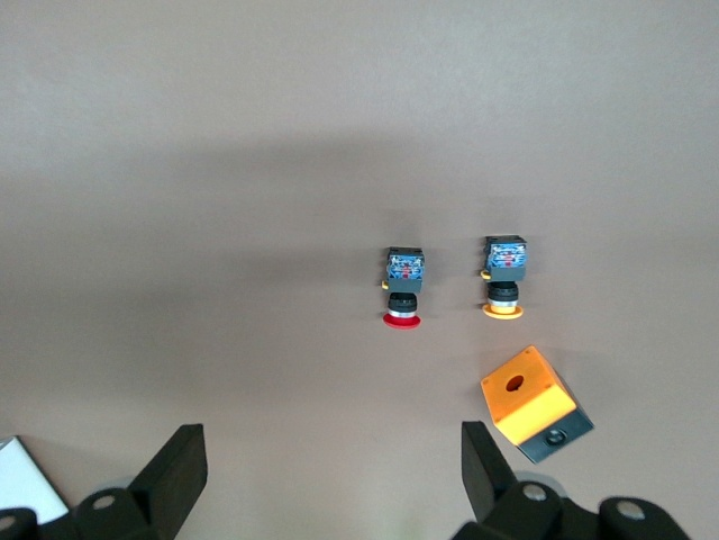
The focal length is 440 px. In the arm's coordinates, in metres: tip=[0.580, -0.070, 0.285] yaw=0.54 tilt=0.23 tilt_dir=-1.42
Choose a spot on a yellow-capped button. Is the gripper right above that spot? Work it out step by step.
Yellow-capped button: at (504, 280)
Going straight down, the gripper lands at: (373, 237)
Offset right in the picture ≈ 0.127 m
Offset up in the picture ≈ -0.034 m
Picture right, in the arm's axes = (cos(yaw), sin(yaw)) = (cos(0.54), sin(0.54)) = (0.858, 0.514)
Picture up, in the arm's axes = (-sin(yaw), cos(yaw)) = (-0.514, 0.858)
Move = offset right × picture right + offset up × picture up = 0.127 × (0.858, 0.514) + (-0.034) × (-0.514, 0.858) = (0.126, 0.036) m
Goal = tip + move = (0.580, -0.070) + (0.126, 0.036) = (0.706, -0.034) m
Length of the move = √(0.126² + 0.036²) = 0.131 m
Lined up (within 0.02 m)? 0.131 ≥ 0.02, so no
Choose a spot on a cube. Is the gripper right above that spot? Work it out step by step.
Cube: at (528, 396)
Going straight down, the gripper lands at: (373, 237)
Offset right in the picture ≈ 0.150 m
Offset up in the picture ≈ -0.137 m
Picture right, in the arm's axes = (cos(yaw), sin(yaw)) = (cos(0.54), sin(0.54)) = (0.858, 0.514)
Picture up, in the arm's axes = (-sin(yaw), cos(yaw)) = (-0.514, 0.858)
Move = offset right × picture right + offset up × picture up = 0.150 × (0.858, 0.514) + (-0.137) × (-0.514, 0.858) = (0.199, -0.040) m
Goal = tip + move = (0.580, -0.070) + (0.199, -0.040) = (0.779, -0.110) m
Length of the move = √(0.199² + (-0.040)²) = 0.203 m
Lined up (within 0.02 m)? 0.203 ≥ 0.02, so no
